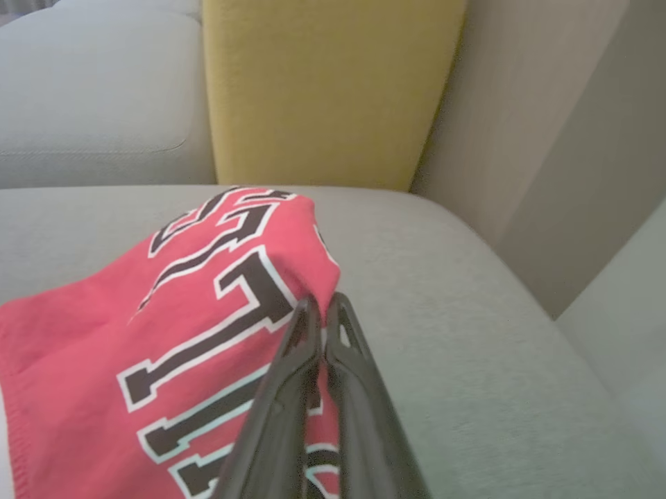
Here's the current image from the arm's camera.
Which is nearer in depth, the point at column 380, row 235 or the point at column 145, row 118? The point at column 380, row 235.
How far from the camera would you say the point at column 214, row 232 is? About 4.4 inches.
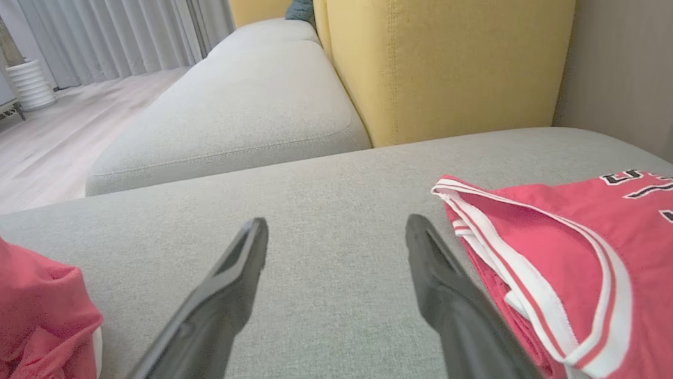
Which is nearer in depth, the point at column 279, row 70 or the point at column 447, row 162? The point at column 447, row 162.
How far from the camera would you say the point at column 530, row 243 is? About 9.3 inches.
